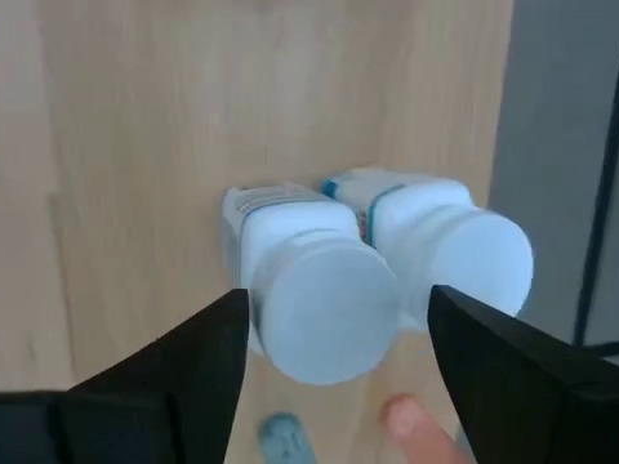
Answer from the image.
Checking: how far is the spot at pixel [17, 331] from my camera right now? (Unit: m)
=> Approximately 0.292 meters.
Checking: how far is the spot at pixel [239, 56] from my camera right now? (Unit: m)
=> Approximately 0.163 meters.
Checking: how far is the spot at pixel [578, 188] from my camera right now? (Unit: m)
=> Approximately 1.352 meters.
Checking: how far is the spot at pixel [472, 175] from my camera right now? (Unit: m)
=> Approximately 0.210 meters.
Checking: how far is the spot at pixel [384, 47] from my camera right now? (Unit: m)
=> Approximately 0.181 meters.
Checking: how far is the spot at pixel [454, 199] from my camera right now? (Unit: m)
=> Approximately 0.132 meters.
